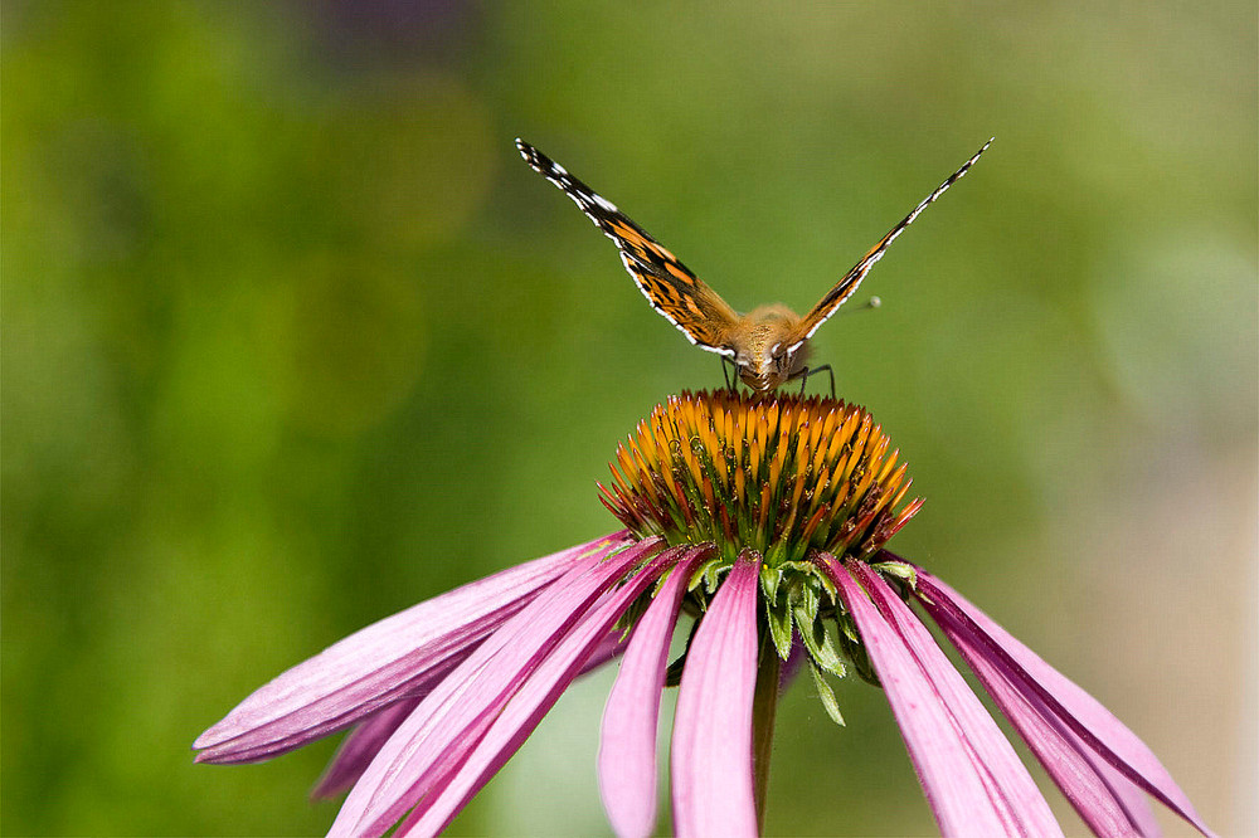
Question: Tell me how long the drooping petal @ [382, 661] is, end to end.
Answer: about 0.050 m

Question: how far away is the spiky disc floret @ [761, 476] from the drooping petal @ [382, 661]
Answer: about 0.044 m

Question: What's the span of the spiky disc floret @ [761, 476] along its longest direction?
Answer: about 0.033 m

